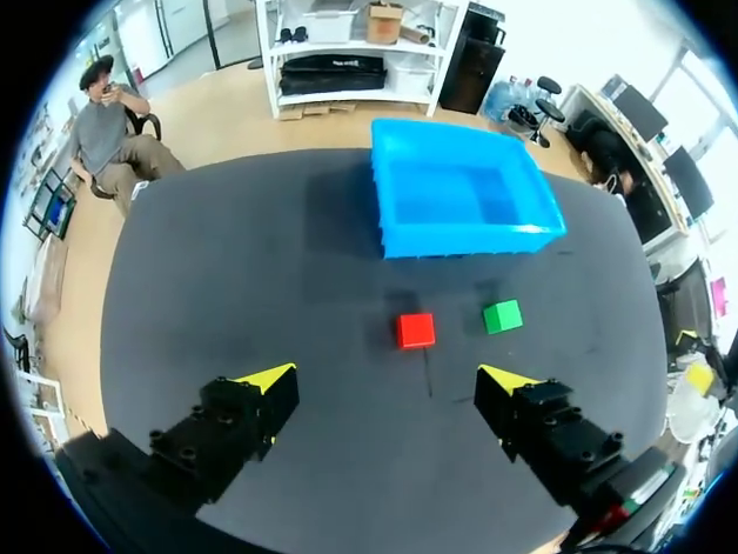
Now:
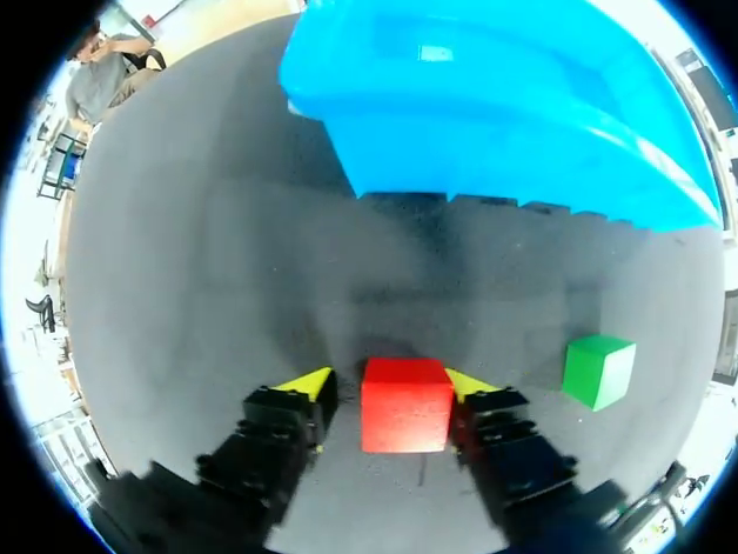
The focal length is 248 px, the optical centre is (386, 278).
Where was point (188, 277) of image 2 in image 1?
[301, 294]
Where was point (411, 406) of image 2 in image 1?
[419, 321]
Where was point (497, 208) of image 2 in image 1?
[437, 259]
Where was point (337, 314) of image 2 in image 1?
[382, 303]
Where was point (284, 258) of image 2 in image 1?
[358, 283]
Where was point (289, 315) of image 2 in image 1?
[361, 306]
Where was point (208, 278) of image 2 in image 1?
[316, 294]
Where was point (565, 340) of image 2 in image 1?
[481, 308]
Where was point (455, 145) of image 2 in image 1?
[420, 239]
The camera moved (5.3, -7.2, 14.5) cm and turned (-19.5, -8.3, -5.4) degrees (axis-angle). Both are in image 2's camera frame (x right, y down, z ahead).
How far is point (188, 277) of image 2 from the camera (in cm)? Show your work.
Match in image 1: (301, 294)
Lens distortion: too large to triangulate
Depth ≈ 9.7 cm
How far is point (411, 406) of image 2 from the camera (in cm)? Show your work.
Match in image 1: (419, 321)
Lens distortion: too large to triangulate
Depth ≈ 7.0 cm
